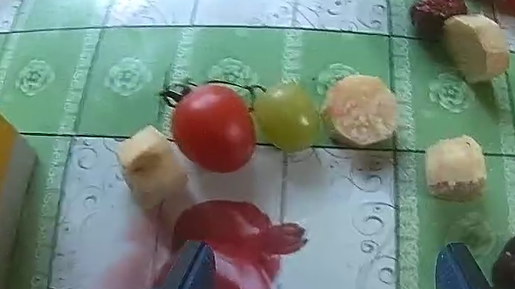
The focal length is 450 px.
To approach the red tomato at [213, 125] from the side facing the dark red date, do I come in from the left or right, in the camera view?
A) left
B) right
B) right
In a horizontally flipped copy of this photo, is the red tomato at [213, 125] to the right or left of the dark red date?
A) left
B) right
B) right
